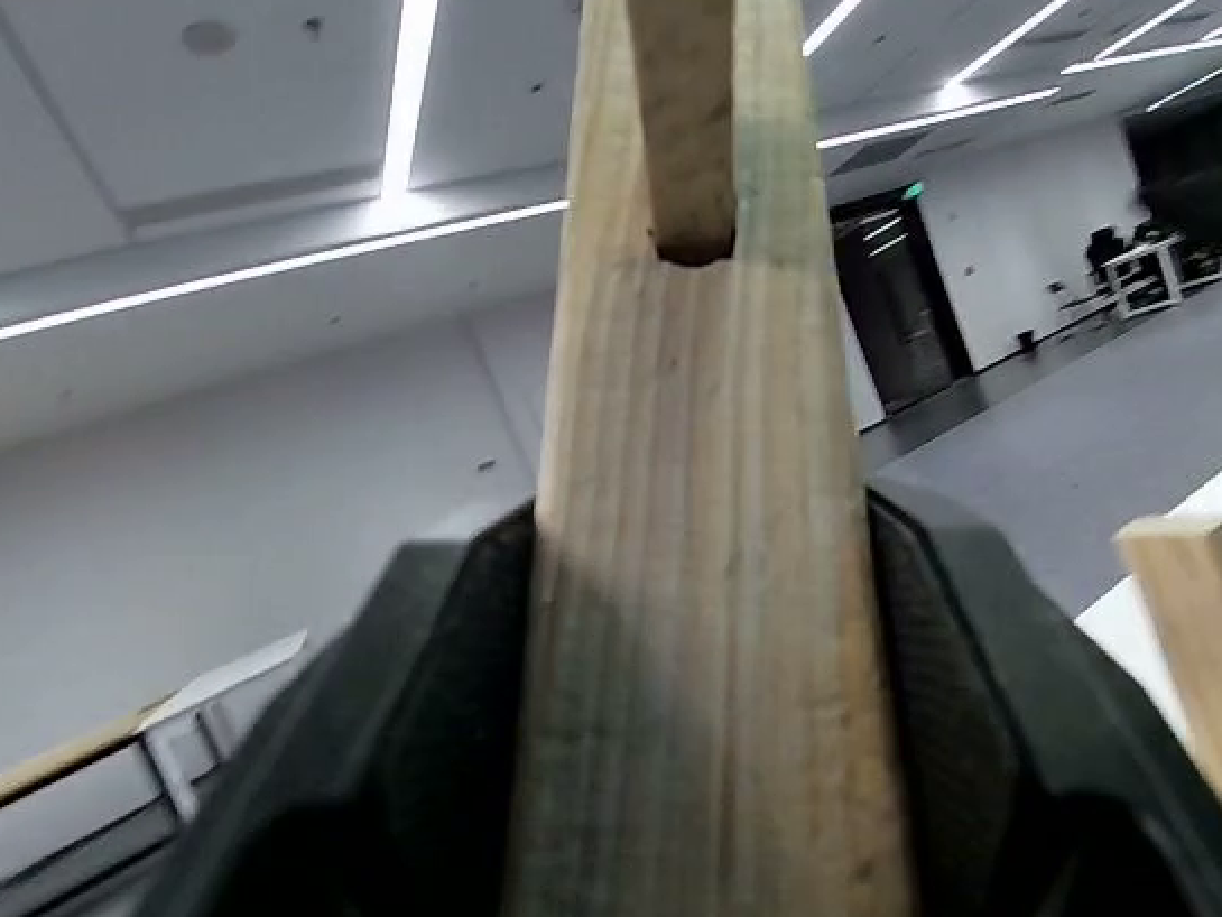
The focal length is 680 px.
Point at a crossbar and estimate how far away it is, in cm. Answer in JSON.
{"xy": [676, 59], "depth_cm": 7.7}
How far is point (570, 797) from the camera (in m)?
0.07
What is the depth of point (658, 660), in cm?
7.2
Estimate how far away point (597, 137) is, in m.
0.11
